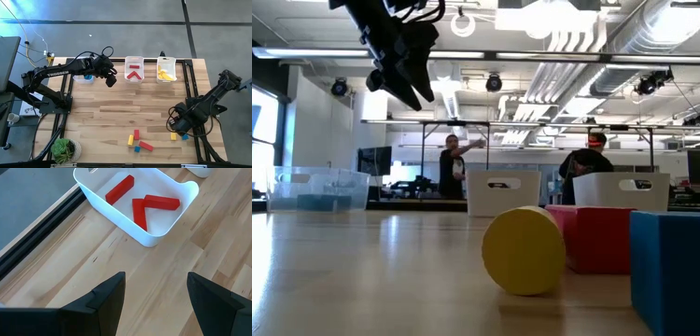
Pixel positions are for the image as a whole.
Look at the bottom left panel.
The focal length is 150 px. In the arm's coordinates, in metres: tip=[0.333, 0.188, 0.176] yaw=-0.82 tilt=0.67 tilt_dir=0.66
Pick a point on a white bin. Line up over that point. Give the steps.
White bin: pixel (149, 238)
Where the gripper would land: (143, 294)
Gap right in the image ~ 0.005 m
Gap up in the image ~ 0.089 m
Image right, in the arm's axes = (cos(yaw), sin(yaw)) = (cos(-0.82), sin(-0.82)) = (0.682, -0.731)
Image up, in the arm's axes = (-sin(yaw), cos(yaw)) = (0.731, 0.682)
Move = gap right * image right + gap up * image up = 0.005 * (0.682, -0.731) + 0.089 * (0.731, 0.682) = (0.068, 0.057) m
Goal = tip + move = (0.333, 0.188) + (0.068, 0.057) = (0.401, 0.245) m
Length of the move = sqrt(0.068**2 + 0.057**2) = 0.089 m
Lined up to begin with (within 0.02 m)? 0.089 >= 0.02, so no
